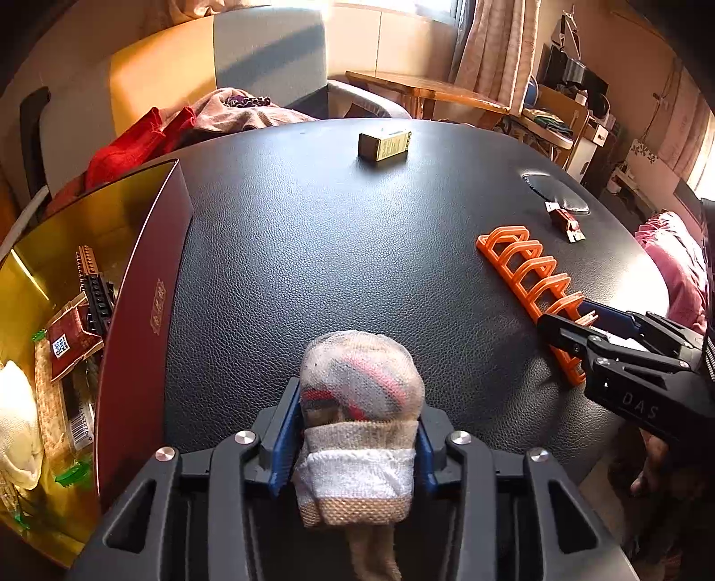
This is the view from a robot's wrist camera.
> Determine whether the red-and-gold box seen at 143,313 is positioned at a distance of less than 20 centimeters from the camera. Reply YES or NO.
YES
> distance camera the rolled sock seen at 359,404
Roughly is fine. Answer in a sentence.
The camera sees the rolled sock seen at 359,404 at a depth of 8 centimeters.
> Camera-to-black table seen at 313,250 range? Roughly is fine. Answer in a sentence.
The black table seen at 313,250 appears at a camera distance of 19 centimeters.
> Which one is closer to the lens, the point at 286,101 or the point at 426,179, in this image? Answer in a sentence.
Comparing how far the point at 286,101 and the point at 426,179 are from the camera, the nearer is the point at 426,179.
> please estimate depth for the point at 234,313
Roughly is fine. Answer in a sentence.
The range from the camera to the point at 234,313 is 15 centimeters.
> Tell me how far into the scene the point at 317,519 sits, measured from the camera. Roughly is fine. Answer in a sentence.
Seen from the camera, the point at 317,519 lies at a depth of 7 centimeters.
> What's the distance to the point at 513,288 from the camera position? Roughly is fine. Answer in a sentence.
By my estimate, the point at 513,288 is 18 centimeters from the camera.
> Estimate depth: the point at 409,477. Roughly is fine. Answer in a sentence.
The distance from the camera to the point at 409,477 is 8 centimeters.
